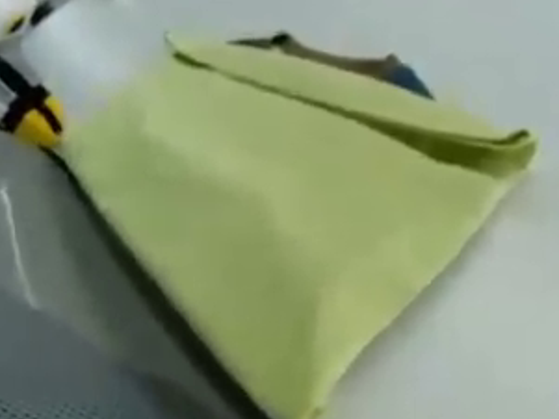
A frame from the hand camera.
Guess how far the point at (x=259, y=286) is from the lens. Use a full sentence.
Answer: The point at (x=259, y=286) sits 17.0 cm from the camera.
Based on this photo, what's the distance between the point at (x=420, y=82) and the point at (x=366, y=13)? Use a full sentence.
Answer: The real-world distance between the point at (x=420, y=82) and the point at (x=366, y=13) is approximately 14.3 cm.
What's the camera depth reading for the point at (x=366, y=13)? Use a full sentence.
Answer: The point at (x=366, y=13) lies at roughly 33.5 cm from the camera.
Please determine how far apart the point at (x=259, y=286) and the point at (x=363, y=299) are. Use a full sentence.
Answer: Taking depth into account, the point at (x=259, y=286) and the point at (x=363, y=299) are 4.7 cm apart.
Who is nearer to the camera, the point at (x=442, y=50) or the point at (x=104, y=138)? Use a full sentence.
Answer: Between the point at (x=104, y=138) and the point at (x=442, y=50), the nearer to the camera turns out to be the point at (x=442, y=50).
Along the viewing direction, how far away is the point at (x=420, y=82)? Use a full sentence.
Answer: The range from the camera to the point at (x=420, y=82) is 23.6 cm.
